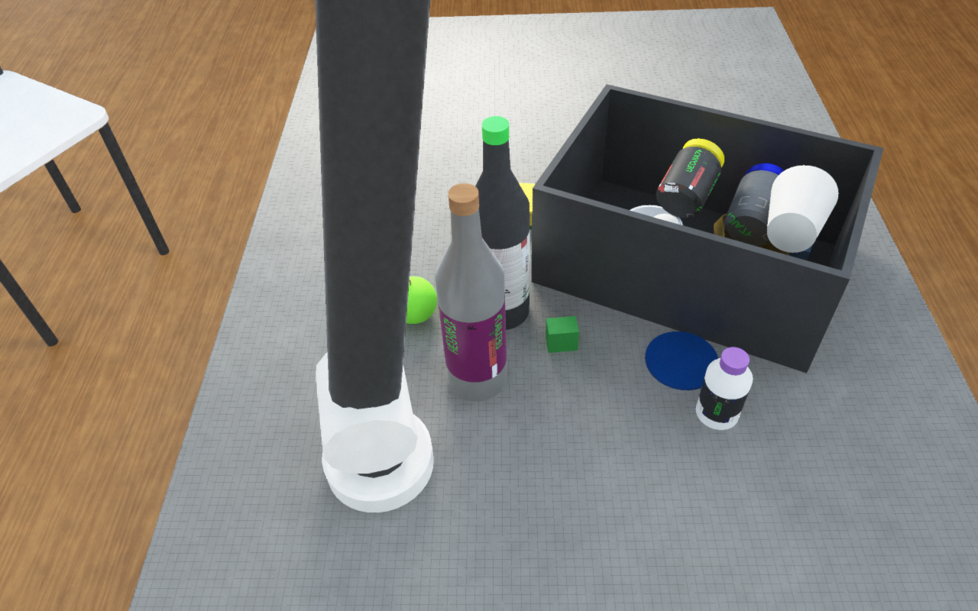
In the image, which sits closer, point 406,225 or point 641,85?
point 406,225

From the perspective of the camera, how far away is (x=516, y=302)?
98.4cm

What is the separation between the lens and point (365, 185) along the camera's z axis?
54.7cm

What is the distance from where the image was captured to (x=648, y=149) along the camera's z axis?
113.4 cm

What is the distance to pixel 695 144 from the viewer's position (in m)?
0.99

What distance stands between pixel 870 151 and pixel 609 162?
0.37m

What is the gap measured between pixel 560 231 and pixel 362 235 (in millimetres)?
443

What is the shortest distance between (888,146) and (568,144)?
5.888 feet

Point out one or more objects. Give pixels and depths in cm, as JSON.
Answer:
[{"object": "bottle", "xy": [471, 304], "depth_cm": 80.7}, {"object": "jar", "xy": [752, 205], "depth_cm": 97.2}]

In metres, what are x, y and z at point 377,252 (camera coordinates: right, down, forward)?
(-0.087, -0.042, 0.595)

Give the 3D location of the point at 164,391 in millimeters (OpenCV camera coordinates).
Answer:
(-780, 207, 1821)

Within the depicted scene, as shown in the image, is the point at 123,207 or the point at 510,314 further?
the point at 123,207

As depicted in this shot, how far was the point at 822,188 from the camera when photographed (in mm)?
906

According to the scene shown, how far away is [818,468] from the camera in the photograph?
0.86 meters

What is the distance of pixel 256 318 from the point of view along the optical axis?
104.7cm

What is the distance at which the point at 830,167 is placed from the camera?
3.347ft

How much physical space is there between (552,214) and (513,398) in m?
0.24

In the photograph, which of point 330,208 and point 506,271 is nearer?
point 330,208
